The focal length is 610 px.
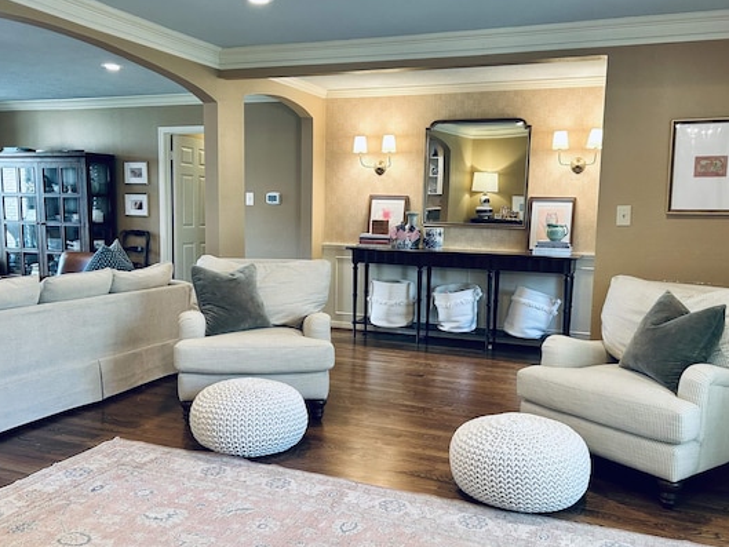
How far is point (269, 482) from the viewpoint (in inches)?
103

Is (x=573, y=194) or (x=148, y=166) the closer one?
(x=573, y=194)

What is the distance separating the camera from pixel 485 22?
3.81 m

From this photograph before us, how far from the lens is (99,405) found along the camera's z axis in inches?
143

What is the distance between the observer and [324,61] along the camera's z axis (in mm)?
4412

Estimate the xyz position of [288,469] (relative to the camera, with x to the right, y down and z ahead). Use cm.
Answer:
(-35, 89, 277)

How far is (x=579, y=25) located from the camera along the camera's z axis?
3.76 metres

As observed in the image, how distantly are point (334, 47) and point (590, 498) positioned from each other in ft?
10.9

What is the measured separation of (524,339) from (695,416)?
9.82ft

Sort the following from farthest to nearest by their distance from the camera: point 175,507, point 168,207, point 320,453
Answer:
point 168,207
point 320,453
point 175,507

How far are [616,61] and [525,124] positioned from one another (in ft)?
5.61

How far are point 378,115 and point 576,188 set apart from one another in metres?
2.00

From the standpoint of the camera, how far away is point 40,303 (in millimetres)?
3417

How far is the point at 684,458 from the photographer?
2520 millimetres

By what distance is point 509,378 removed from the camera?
4.48 metres

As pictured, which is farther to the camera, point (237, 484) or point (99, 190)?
point (99, 190)

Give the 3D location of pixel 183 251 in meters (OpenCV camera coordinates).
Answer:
(-2.12, -0.26, 7.10)

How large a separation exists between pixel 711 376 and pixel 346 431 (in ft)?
5.78

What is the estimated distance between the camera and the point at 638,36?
366 centimetres

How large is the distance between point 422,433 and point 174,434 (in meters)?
1.32

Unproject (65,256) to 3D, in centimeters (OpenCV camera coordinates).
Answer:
(-297, -16, 600)

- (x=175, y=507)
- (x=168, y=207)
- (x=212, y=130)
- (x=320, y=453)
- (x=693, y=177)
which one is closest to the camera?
(x=175, y=507)

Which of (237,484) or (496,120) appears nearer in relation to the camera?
(237,484)
